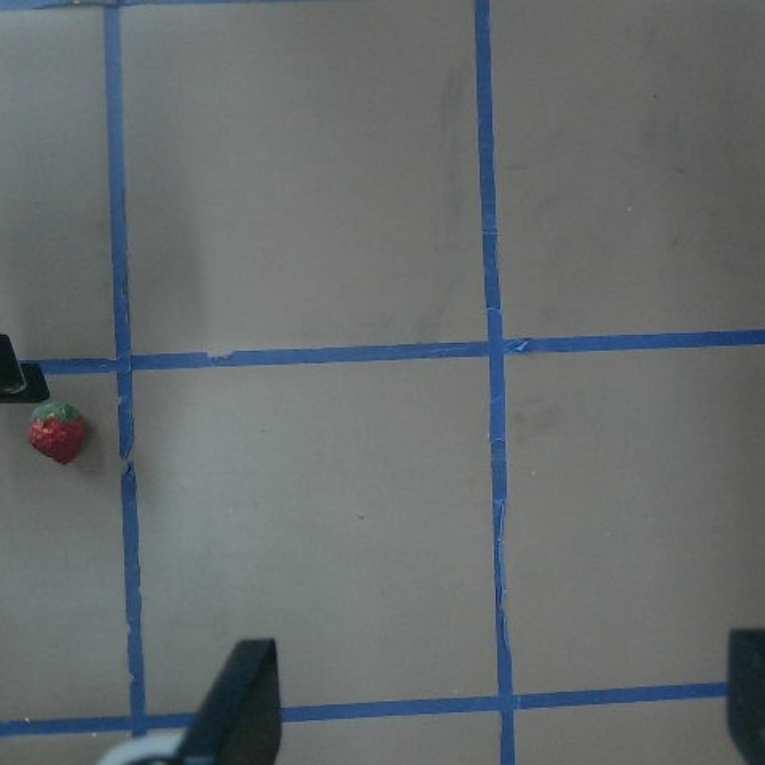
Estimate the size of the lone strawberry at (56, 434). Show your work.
Physical span ≈ 3.5 cm
Endpoints: (52, 458), (63, 401)
Span in the image = √((63 - 52)² + (458 - 401)²) = 58 px
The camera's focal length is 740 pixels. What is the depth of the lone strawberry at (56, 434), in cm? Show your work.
Distance = focal length · physical span / span in the image = 740 · 3.5 / 58 = 44.7 cm
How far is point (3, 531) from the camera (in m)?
0.48
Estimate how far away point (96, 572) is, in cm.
48.3
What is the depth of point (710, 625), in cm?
50.1
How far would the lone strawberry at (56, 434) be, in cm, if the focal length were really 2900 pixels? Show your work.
Distance = focal length · physical span / span in the image = 2900 · 3.5 / 58 = 175.0 cm
